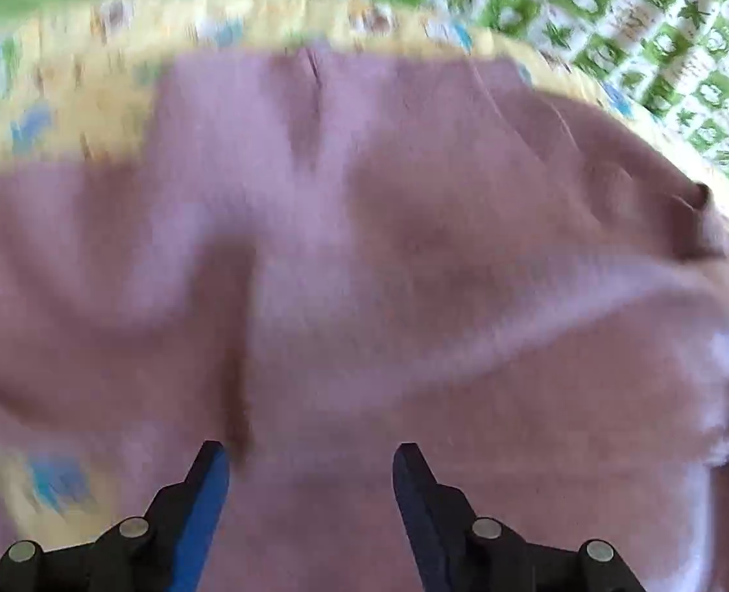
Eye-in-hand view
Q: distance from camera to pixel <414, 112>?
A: 18.5 centimetres
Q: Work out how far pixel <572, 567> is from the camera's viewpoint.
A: 6.1 centimetres
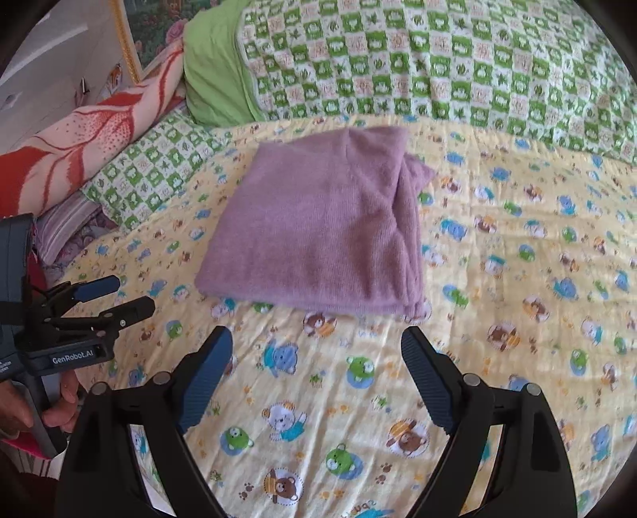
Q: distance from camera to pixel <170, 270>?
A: 31.1 centimetres
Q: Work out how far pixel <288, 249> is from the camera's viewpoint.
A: 22.4 centimetres
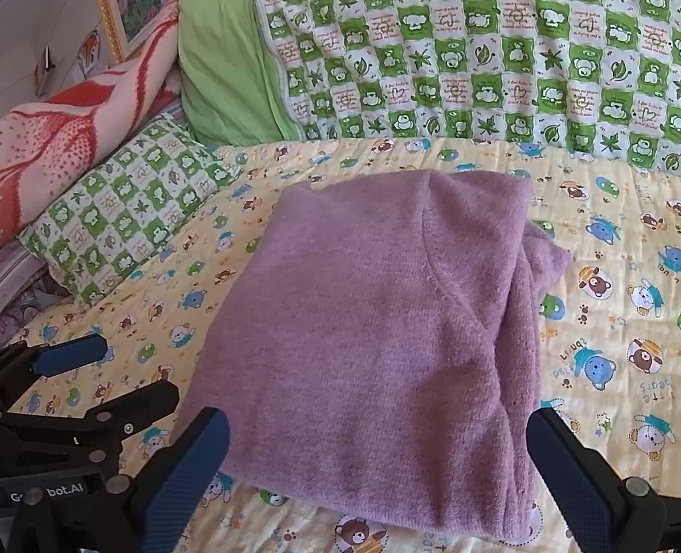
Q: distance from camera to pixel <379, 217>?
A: 26.8 centimetres
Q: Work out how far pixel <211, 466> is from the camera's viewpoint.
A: 9.0 centimetres
